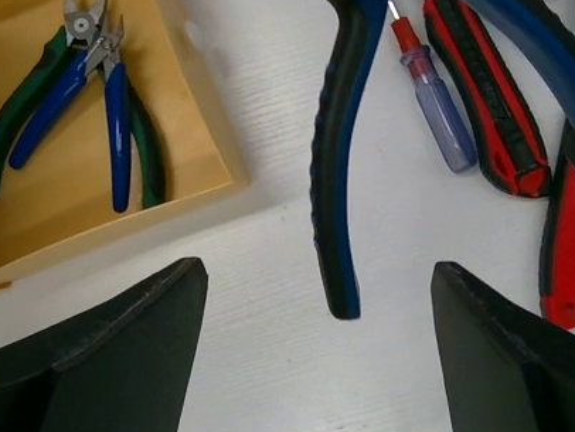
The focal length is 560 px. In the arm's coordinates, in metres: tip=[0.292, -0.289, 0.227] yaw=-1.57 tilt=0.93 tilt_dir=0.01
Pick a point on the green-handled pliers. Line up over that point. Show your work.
Green-handled pliers: pixel (77, 36)
Going straight down, the gripper lands at: (319, 268)
Error right in the picture ≈ -0.164 m
Error up in the picture ≈ 0.137 m
Picture right, in the arm's axes = (cos(yaw), sin(yaw)) = (cos(-1.57), sin(-1.57)) = (0.001, -1.000)
Picture up, in the arm's axes = (-sin(yaw), cos(yaw)) = (1.000, 0.001)
Move = error right * picture right + error up * picture up = -0.164 * (0.001, -1.000) + 0.137 * (1.000, 0.001) = (0.137, 0.164) m
Target = tip + move = (0.292, -0.289) + (0.137, 0.164) = (0.429, -0.125) m
Length of the move = sqrt(0.137^2 + 0.164^2) = 0.214 m
Lined up already (within 0.02 m)? 0.214 >= 0.02, so no
